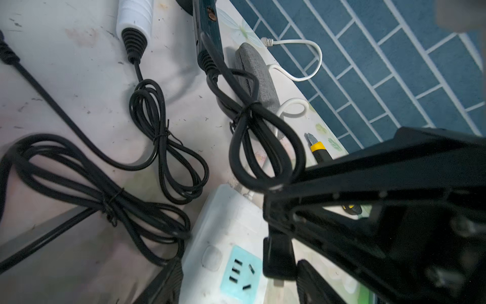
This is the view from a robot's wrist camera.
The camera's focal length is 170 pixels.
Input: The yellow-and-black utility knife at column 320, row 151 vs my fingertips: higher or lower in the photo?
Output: higher
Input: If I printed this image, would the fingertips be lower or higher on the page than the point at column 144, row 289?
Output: higher
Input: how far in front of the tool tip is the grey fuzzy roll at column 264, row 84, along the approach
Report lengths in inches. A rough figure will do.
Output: 8 in
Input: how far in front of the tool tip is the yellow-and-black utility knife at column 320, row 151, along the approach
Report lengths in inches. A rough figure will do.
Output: 9 in
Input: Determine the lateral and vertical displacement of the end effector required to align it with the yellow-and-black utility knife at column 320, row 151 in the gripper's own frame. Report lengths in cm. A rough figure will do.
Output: 15 cm to the right and 4 cm down
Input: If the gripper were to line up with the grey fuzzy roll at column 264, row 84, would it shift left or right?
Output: right
